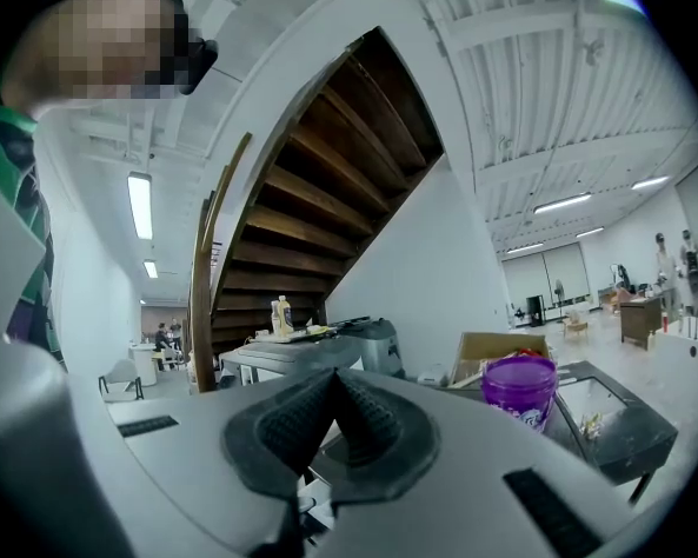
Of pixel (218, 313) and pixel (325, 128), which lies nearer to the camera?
pixel (325, 128)
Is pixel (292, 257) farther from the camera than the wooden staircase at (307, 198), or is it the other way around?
pixel (292, 257)
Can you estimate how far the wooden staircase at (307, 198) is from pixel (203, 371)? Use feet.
5.4 ft
